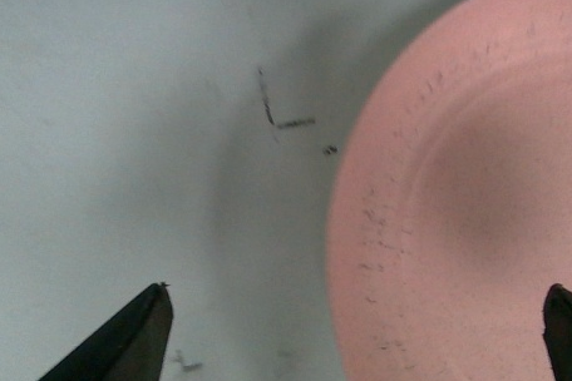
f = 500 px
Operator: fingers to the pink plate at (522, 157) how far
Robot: around 13.8cm
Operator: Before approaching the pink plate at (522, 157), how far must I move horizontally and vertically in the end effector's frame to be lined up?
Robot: right: 8.4cm; down: 2.5cm
